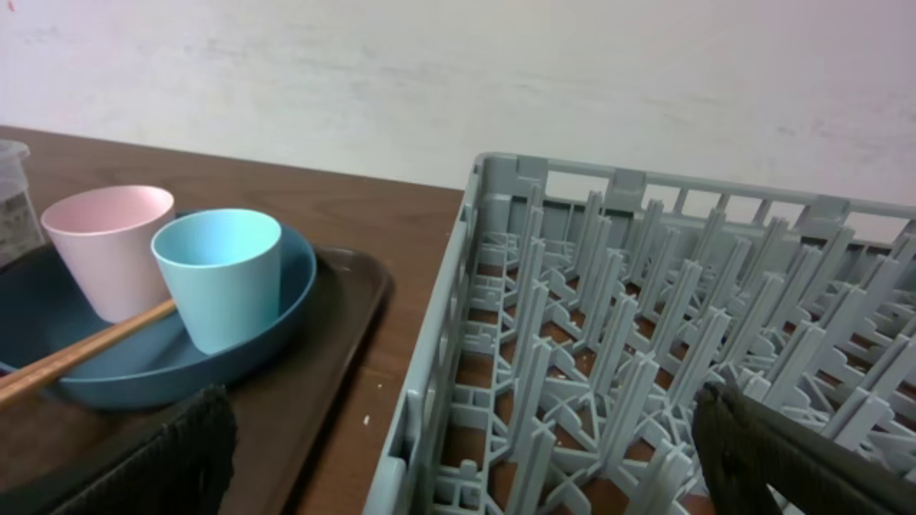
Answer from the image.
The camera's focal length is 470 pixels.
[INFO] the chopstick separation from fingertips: 24 centimeters
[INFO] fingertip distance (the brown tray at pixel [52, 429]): 29 centimeters
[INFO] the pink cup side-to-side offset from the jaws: left by 22 centimeters
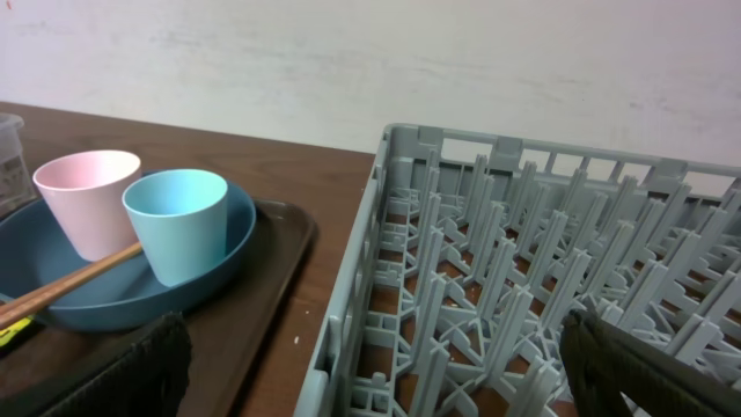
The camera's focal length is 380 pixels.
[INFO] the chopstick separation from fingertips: 24 centimeters
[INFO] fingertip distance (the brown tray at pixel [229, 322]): 24 centimeters
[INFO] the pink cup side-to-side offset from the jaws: left by 22 centimeters
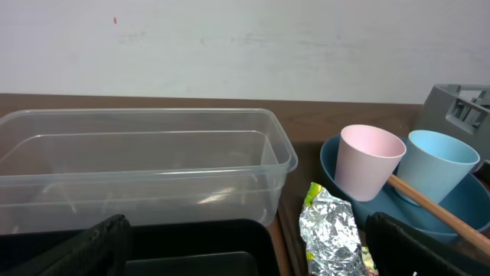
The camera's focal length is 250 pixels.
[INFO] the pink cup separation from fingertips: 24 centimeters
